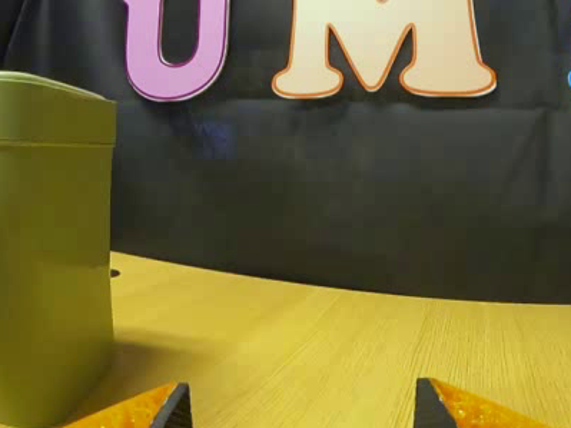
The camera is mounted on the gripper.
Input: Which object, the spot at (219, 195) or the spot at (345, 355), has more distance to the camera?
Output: spot at (219, 195)
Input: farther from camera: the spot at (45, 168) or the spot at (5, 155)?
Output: spot at (45, 168)
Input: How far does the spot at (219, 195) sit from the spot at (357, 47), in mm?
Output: 398
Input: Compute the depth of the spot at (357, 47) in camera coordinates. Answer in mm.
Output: 716
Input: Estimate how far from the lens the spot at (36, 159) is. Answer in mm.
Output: 284
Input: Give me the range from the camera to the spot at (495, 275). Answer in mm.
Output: 682
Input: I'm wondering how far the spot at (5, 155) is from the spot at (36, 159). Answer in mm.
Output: 29
